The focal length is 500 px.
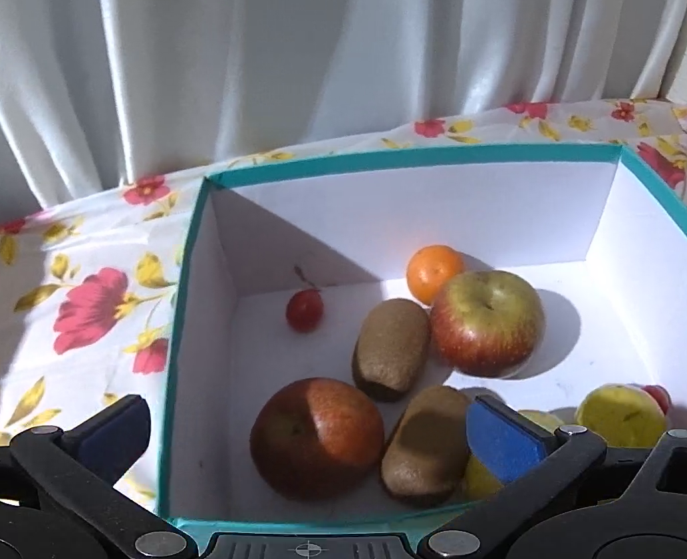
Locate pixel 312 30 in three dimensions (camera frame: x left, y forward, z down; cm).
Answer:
(2.5, 42.2, -23.2)

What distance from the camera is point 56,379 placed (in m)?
0.314

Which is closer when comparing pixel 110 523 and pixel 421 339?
pixel 110 523

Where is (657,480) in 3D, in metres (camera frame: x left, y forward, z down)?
(-0.056, 0.070, 0.035)

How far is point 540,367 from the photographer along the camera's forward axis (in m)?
0.310

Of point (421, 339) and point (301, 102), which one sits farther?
point (301, 102)

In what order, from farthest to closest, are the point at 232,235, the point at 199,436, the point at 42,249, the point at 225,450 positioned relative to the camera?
the point at 42,249 > the point at 232,235 > the point at 225,450 > the point at 199,436

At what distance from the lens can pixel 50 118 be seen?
0.363 meters

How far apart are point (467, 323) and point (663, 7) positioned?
0.590 metres

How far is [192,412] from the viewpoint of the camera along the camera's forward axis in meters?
0.212

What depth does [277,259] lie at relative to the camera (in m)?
0.343

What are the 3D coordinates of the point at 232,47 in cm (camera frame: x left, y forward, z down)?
(9.5, 39.7, -20.5)

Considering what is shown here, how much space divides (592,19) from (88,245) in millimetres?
606

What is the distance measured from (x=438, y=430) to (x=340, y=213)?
15.2 cm

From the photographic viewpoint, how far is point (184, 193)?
0.452 m

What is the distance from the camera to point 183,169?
1.549 ft

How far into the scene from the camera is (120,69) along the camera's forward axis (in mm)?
357

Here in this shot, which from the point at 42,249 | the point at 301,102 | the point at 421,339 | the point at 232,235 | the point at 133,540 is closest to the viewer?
the point at 133,540

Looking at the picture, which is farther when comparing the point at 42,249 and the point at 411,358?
the point at 42,249

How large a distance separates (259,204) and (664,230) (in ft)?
0.868

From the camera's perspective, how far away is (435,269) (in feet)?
1.075

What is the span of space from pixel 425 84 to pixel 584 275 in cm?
26.7

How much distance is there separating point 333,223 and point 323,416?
0.460 feet
